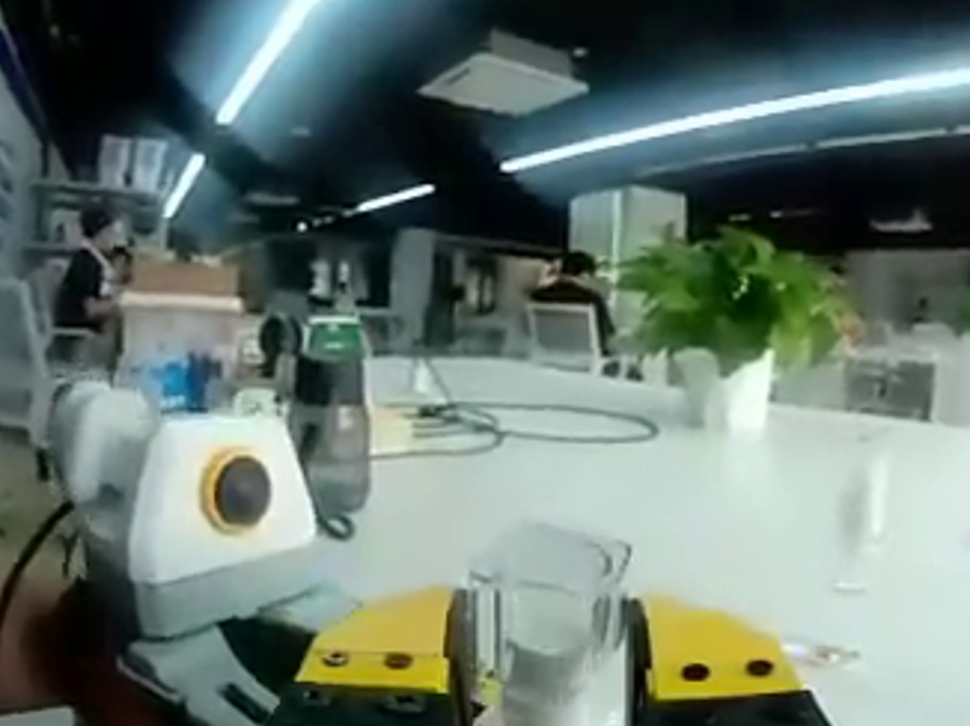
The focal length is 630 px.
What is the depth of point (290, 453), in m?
0.19
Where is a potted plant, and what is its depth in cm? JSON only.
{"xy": [736, 304], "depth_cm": 89.1}
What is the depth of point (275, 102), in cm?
448.5
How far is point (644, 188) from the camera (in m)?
5.88
